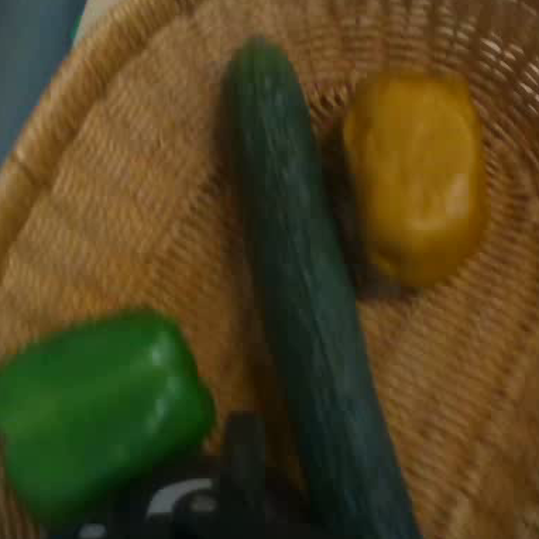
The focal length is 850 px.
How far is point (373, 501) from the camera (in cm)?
30.5
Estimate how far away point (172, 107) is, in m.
0.39
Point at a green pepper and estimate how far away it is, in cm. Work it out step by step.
Position in the image: (98, 407)
Edge pixels: (0, 453), (194, 361)
Apparent size = sqrt((194 - 0)^2 + (453 - 361)^2) = 215 px
True size ≈ 7.6 cm
Depth = focal length * true size / apparent size = 850 * 7.6 / 215 = 30.0 cm
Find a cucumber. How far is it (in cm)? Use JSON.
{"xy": [309, 302], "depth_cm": 32.6}
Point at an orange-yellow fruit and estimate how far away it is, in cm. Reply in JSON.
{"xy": [418, 172], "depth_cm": 32.7}
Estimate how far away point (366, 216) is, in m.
0.33
